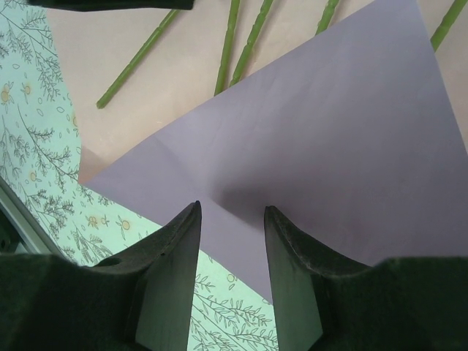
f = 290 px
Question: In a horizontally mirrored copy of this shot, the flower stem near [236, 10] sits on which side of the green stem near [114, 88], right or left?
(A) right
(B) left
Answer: B

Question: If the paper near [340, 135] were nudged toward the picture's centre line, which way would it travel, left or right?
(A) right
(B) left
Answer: B

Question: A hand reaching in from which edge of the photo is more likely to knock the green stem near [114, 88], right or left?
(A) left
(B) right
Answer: A

